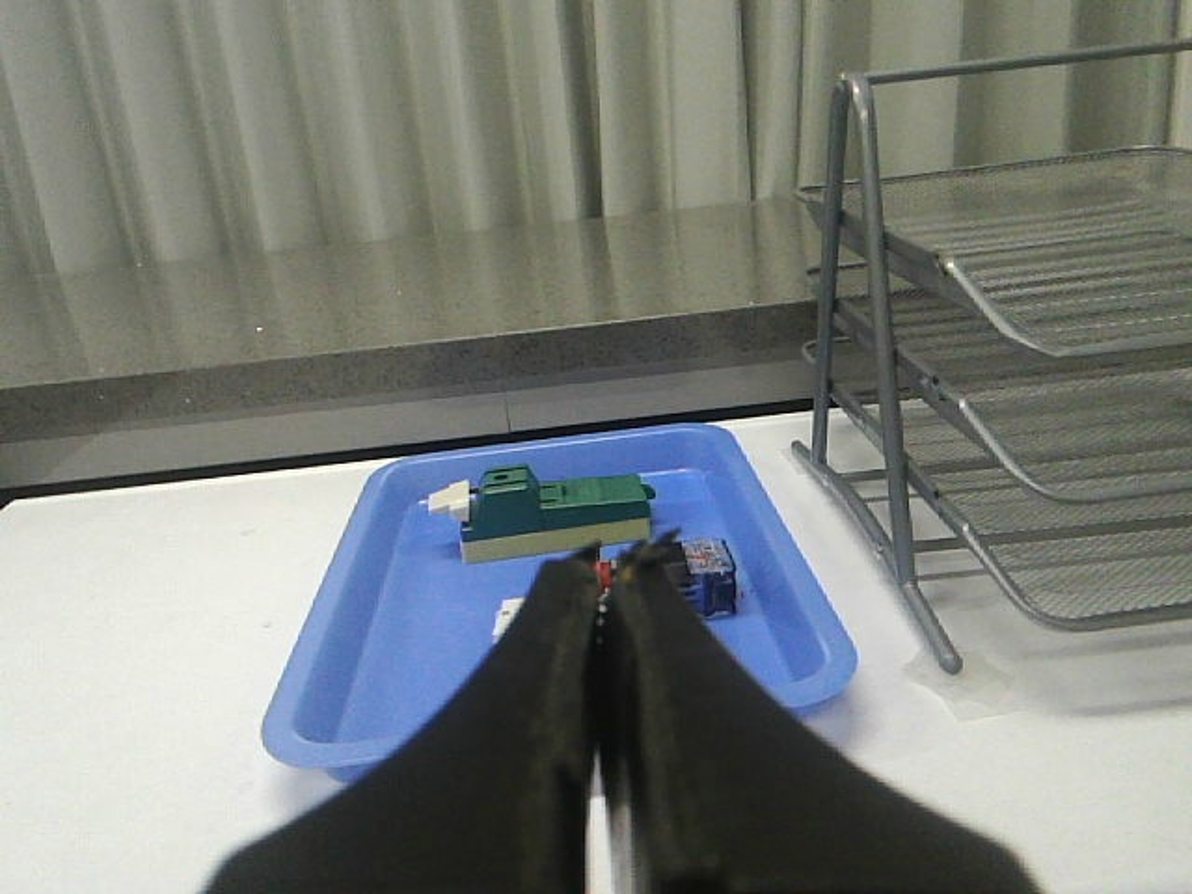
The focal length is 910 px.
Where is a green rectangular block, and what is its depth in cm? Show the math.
Position in the image: (559, 507)
Opposite edges: (469, 517), (652, 495)
Span in the image = √((652 - 469)² + (517 - 495)²) = 184 px
Physical span ≈ 11.5 cm
Distance from the camera = focal length × physical span / span in the image = 910 × 11.5 / 184 = 56.9 cm
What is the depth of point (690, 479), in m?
0.654
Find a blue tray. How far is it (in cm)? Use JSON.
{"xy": [401, 634], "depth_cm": 50.7}
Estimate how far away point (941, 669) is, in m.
0.433
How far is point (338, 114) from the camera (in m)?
1.252
